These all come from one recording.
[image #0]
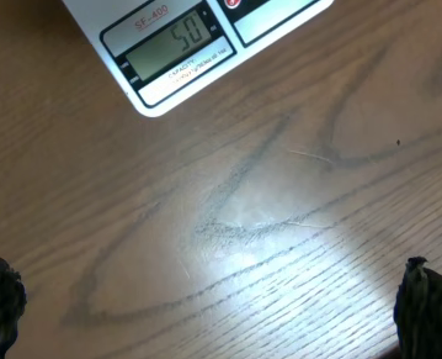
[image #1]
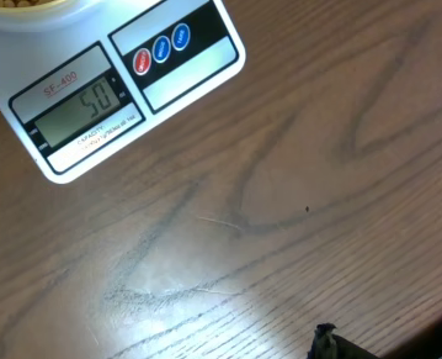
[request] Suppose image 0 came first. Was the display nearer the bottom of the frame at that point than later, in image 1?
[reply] No.
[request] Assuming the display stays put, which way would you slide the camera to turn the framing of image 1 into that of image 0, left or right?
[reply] Left.
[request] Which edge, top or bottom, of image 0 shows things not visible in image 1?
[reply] Bottom.
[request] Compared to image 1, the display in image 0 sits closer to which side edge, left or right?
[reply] Right.
